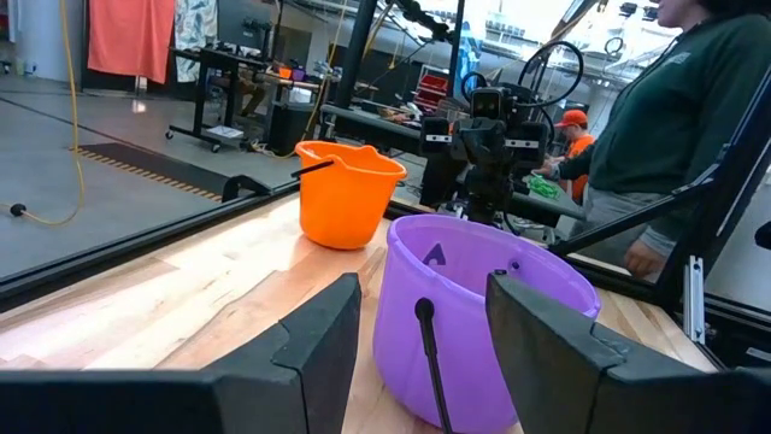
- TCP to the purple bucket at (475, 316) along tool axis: 11.8 centimetres.
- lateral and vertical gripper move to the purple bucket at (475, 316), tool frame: 4.5 centimetres right, 8.7 centimetres down.
